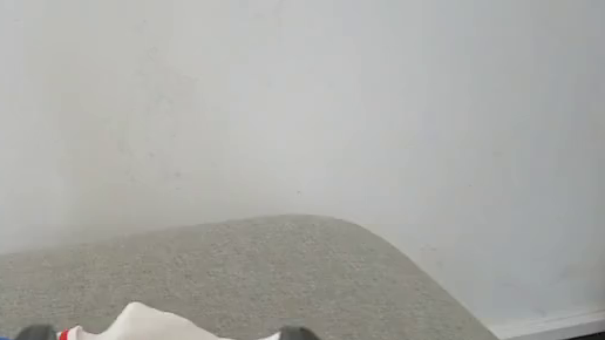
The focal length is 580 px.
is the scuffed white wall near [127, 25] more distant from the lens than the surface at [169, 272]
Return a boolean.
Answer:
true
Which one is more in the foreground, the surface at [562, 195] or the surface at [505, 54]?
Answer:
surface at [505, 54]
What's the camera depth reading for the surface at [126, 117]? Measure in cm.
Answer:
47.5
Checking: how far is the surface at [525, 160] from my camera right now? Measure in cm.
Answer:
66.0
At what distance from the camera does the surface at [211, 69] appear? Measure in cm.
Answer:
48.8
